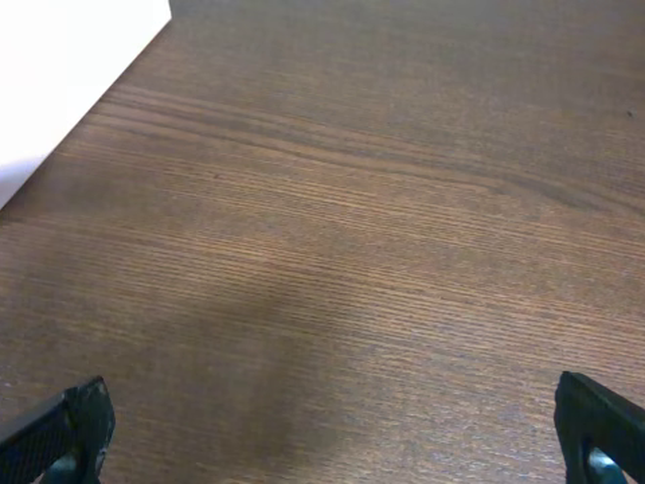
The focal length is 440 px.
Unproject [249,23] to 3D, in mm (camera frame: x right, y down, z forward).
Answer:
(-53, -159, 315)

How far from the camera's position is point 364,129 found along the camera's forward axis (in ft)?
0.883

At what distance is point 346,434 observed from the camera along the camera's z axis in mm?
177

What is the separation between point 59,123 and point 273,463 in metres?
0.206

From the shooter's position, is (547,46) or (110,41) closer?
(110,41)

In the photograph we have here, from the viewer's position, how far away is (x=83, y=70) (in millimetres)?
237

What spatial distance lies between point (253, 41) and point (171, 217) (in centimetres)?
15.5

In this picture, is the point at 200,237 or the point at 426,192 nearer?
the point at 200,237

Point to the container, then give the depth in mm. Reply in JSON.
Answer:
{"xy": [18, 81], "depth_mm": 196}

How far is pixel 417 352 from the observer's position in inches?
7.80

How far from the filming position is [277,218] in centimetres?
22.9

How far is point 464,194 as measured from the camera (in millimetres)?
250

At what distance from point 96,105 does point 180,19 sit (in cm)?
10.0

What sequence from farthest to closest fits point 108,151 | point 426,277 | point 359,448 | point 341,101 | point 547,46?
point 547,46 → point 341,101 → point 108,151 → point 426,277 → point 359,448

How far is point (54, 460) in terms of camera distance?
0.260ft

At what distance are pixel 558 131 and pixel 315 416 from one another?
241mm

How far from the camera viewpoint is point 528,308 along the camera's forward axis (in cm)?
21.6

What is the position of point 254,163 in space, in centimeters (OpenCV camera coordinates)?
(-3.8, -4.4, 24.7)
